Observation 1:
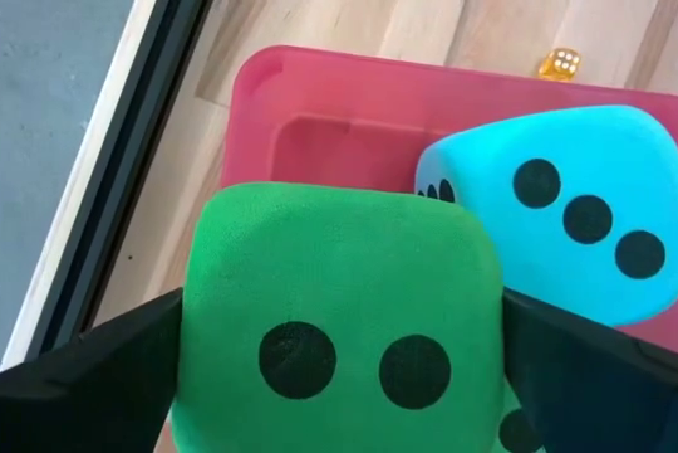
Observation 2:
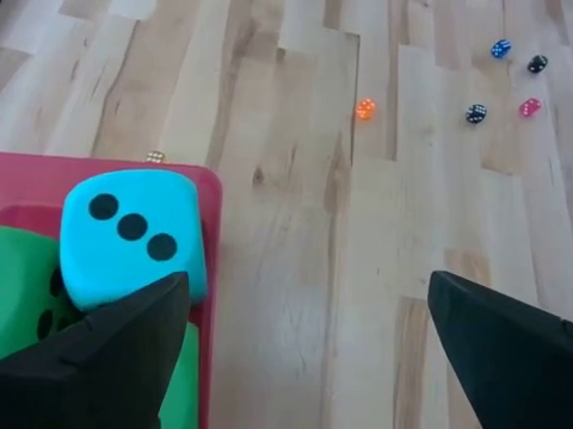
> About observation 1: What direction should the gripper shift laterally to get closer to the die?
right
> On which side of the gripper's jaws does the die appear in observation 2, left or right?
left
